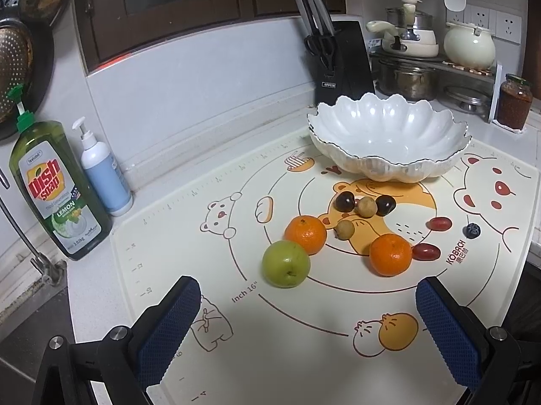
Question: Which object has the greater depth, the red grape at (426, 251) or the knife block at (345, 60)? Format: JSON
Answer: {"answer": "knife block"}

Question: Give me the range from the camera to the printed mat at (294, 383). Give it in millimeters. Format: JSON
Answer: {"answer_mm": 188}

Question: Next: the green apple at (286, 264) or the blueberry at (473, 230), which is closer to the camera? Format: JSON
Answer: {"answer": "green apple"}

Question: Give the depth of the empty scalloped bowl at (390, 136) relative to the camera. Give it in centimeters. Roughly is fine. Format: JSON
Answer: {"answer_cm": 49}

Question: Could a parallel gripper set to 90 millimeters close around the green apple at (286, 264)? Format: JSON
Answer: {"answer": true}

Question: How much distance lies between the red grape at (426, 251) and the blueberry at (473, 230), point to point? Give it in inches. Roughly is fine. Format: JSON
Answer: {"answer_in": 3}

